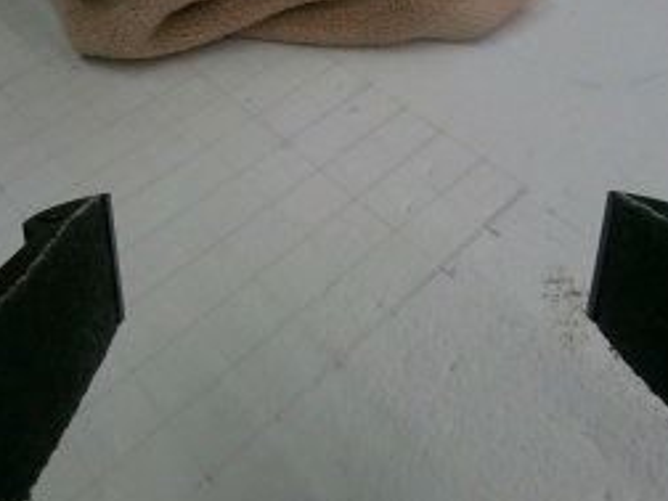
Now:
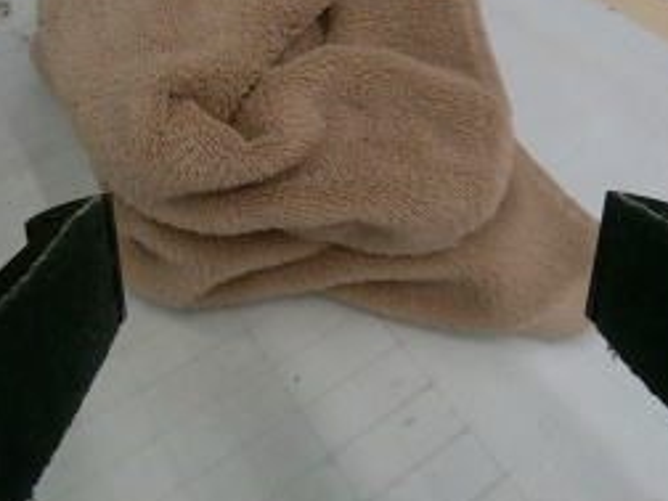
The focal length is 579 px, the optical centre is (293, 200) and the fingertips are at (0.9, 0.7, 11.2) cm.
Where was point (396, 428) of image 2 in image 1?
[340, 117]
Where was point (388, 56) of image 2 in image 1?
out of view
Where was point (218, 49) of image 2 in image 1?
out of view
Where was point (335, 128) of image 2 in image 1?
out of view
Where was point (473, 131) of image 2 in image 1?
out of view
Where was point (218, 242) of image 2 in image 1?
out of view
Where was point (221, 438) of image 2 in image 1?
[187, 144]
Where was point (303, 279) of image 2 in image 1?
[242, 9]
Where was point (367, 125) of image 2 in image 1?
out of view
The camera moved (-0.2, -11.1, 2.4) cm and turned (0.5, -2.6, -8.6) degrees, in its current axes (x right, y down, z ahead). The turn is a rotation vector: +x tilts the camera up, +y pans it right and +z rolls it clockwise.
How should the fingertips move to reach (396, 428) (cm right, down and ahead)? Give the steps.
In image 1: (340, 117)
Lens distortion: small
Corrected for the turn = (340, 117) rotated by (-0.5, 2.6, 8.6) degrees = (378, 132)
Parallax in y = 132 - 428 = -296 px
Pixels from centre = 132 - 200 = -68 px
Depth = (focal length · move down - pixels from centre · move ahead) / parallax = (579 · (-11.1) - (-68) · 2.4) / (-296) = (-6426.9 - (-163.2)) / (-296) = -6263.7 / (-296) = 21.2 cm
Right of the camera = (x - centre x) · depth / focal length = (396 - 293) · 21.2 / 579 = 3.8 cm
Down from the camera = (y - centre y) · depth / focal length = (428 - 200) · 21.2 / 579 = 8.3 cm
From the fingertips = (right, down, depth) - fingertips = (3.8, 8.3, 21.2) - (0.9, 0.7, 11.2) = (2.9, 7.6, 10.0) cm
Is that point where the fingertips would close? no
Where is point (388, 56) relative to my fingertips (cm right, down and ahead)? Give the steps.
In image 1: out of view, so can't triangulate
Depth ≈ 20.1 cm
Right of the camera = (x - centre x) · depth / focal length = (388 - 293) · 20.1 / 579 = 3.3 cm
Down from the camera = (y - centre y) · depth / focal length = (56 - 200) · 20.1 / 579 = -5.0 cm
From the fingertips = (right, down, depth) - fingertips = (3.3, -5.0, 20.1) - (0.9, 0.7, 11.2) = (2.4, -5.7, 8.9) cm
Is that point where the fingertips would close? no
